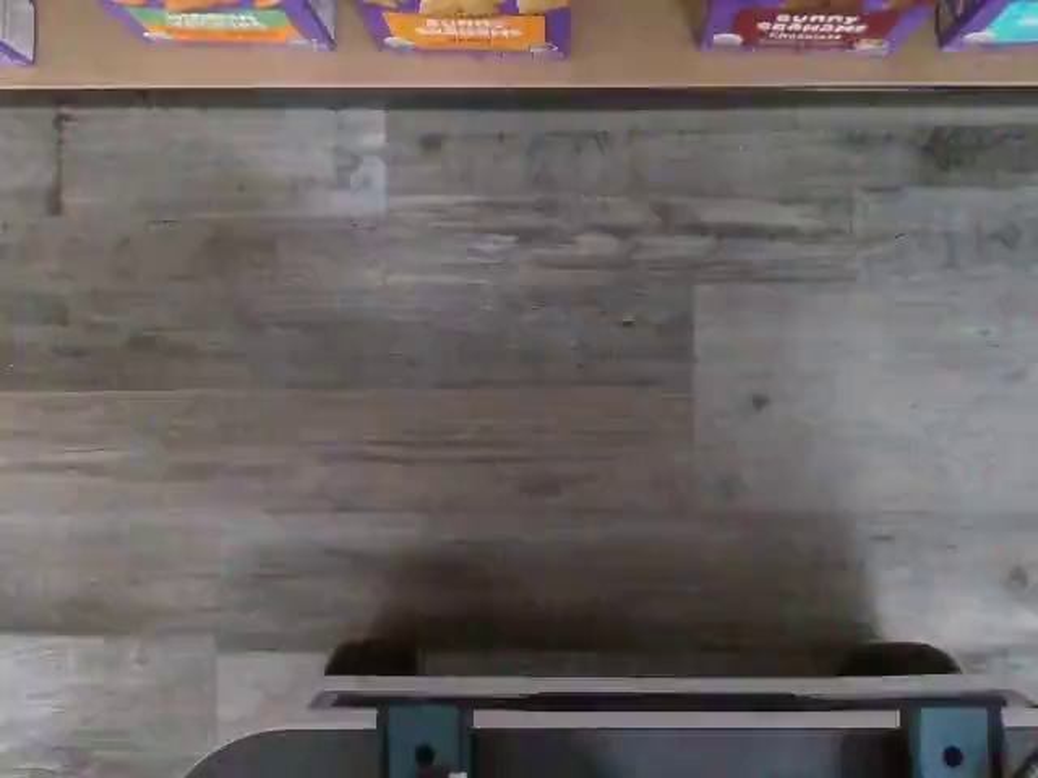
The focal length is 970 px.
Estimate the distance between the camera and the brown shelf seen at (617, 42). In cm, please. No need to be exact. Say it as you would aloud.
seventy-two centimetres
